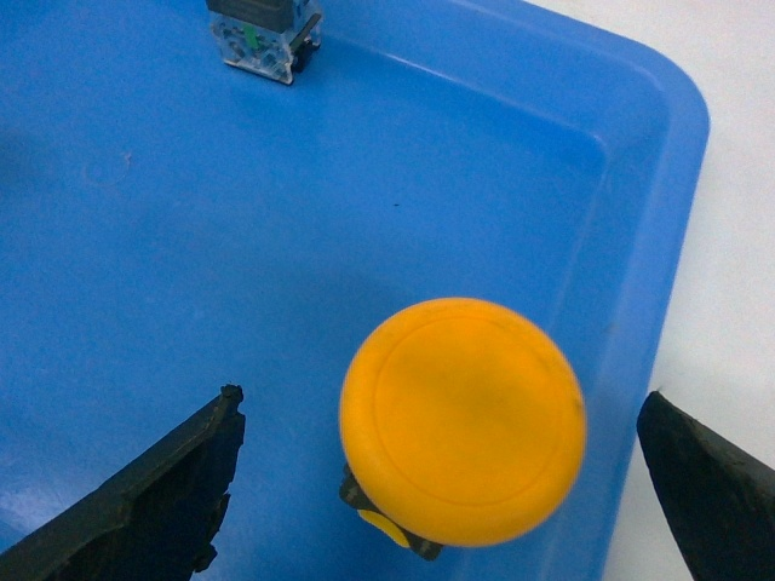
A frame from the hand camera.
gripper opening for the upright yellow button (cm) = 4
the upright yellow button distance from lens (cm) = 7
